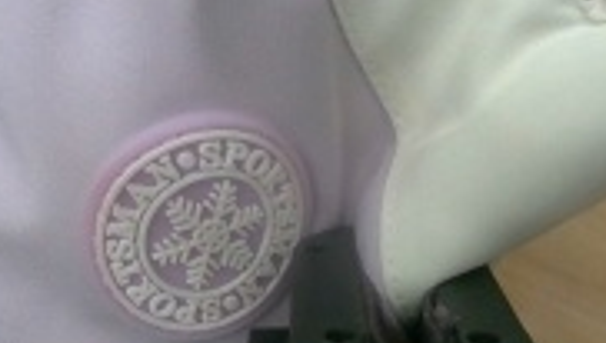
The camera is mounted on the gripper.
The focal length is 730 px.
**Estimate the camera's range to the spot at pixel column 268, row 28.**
about 81 millimetres

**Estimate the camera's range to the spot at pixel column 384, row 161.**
about 94 millimetres

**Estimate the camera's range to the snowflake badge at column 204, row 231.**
about 87 millimetres

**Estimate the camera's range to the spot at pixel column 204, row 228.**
about 87 millimetres

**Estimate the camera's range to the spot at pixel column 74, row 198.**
about 80 millimetres

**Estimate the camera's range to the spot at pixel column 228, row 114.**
about 82 millimetres

